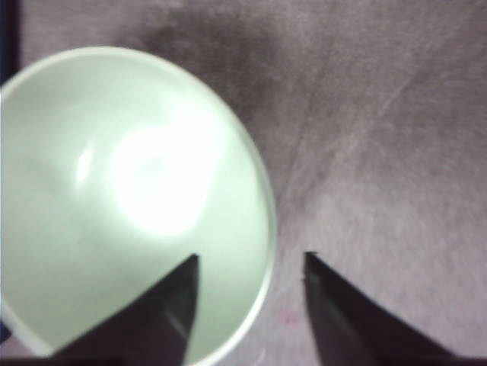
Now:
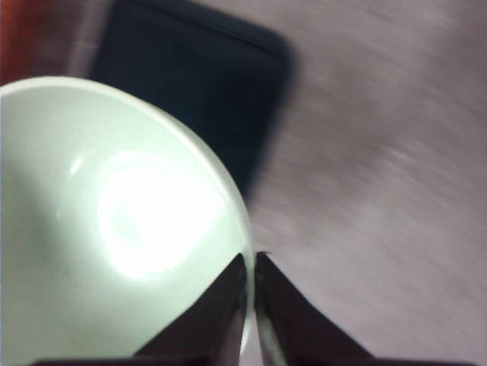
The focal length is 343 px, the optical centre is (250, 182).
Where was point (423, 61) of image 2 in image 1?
out of view
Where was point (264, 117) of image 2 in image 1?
out of view
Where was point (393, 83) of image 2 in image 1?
out of view
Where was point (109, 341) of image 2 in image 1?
out of view
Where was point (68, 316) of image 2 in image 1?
out of view
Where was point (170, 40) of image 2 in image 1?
out of view
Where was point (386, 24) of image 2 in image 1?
out of view
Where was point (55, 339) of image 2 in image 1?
out of view
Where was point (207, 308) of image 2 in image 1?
on the gripper
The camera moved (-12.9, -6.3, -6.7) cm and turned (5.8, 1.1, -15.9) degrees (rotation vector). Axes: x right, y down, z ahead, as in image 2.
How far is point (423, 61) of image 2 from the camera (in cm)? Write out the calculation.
In image 1: out of view, so can't triangulate
Depth by eye ≈ 24.4 cm
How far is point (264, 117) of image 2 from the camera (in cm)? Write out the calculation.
In image 1: out of view, so can't triangulate
Depth by eye ≈ 26.0 cm
